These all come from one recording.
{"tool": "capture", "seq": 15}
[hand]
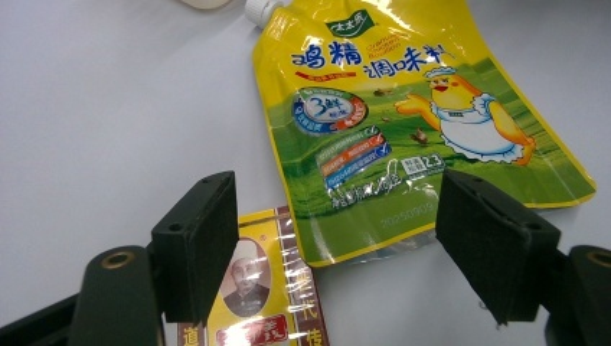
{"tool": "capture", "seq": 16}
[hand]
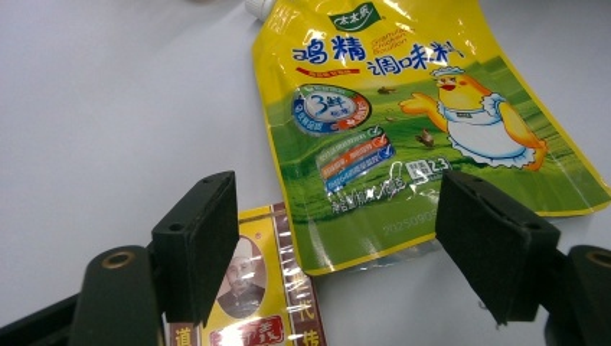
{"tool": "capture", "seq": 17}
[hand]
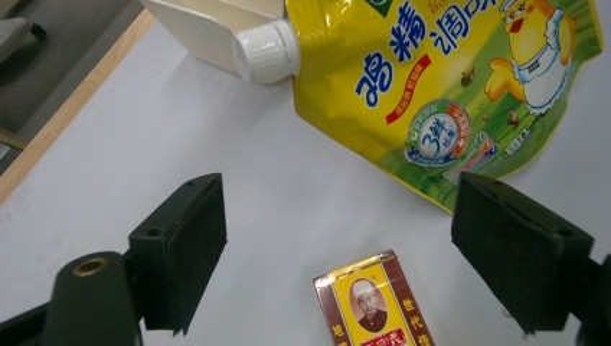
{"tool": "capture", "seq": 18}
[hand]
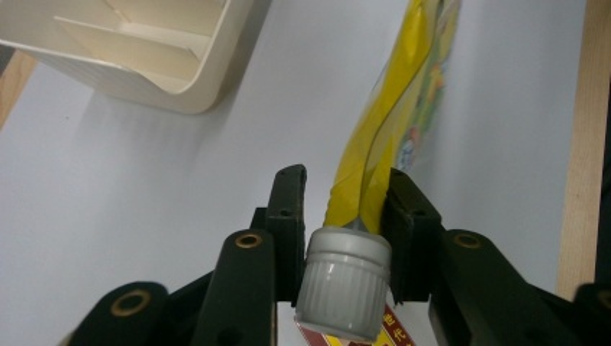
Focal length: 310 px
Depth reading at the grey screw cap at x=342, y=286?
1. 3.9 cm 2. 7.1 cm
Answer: 2.
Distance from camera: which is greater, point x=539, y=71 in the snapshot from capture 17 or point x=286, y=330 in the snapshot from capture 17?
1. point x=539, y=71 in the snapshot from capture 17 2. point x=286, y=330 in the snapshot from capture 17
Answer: 2.
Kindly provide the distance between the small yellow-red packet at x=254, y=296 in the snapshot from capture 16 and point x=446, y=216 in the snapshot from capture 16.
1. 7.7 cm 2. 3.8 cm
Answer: 1.
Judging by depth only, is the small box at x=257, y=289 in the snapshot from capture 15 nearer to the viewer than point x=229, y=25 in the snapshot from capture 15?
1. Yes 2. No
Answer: 1.
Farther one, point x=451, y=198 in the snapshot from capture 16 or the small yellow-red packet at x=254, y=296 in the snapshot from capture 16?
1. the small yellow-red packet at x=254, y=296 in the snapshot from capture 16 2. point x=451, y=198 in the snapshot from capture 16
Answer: 1.
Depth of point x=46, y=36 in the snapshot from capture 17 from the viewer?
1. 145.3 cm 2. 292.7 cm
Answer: 1.
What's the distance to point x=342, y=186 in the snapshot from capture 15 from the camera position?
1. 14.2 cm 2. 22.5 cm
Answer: 1.
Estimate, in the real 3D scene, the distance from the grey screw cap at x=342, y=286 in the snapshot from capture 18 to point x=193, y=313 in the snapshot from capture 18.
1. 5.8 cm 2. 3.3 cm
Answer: 2.
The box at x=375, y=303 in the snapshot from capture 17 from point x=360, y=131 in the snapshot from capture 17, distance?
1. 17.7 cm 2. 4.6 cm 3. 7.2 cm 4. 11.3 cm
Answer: 4.
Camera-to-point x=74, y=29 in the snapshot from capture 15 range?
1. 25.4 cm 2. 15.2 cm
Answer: 1.
